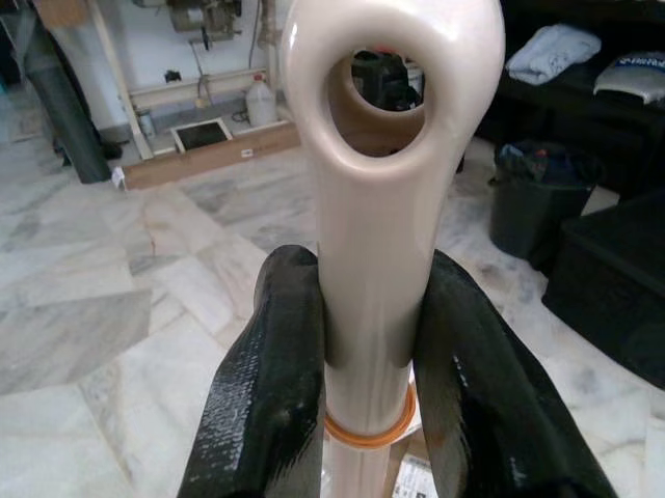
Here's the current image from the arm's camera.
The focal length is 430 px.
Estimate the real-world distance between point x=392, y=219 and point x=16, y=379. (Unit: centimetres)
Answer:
Roughly 131.1 centimetres in a straight line.
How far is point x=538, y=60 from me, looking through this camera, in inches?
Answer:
I'd estimate 49.6 inches.
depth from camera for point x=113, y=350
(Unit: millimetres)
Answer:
It's roughly 1109 millimetres from the lens.
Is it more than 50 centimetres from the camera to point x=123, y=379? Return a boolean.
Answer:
True
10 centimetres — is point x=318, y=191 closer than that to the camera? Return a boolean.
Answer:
True
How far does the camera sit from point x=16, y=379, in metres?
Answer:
Maybe 1.047 metres.
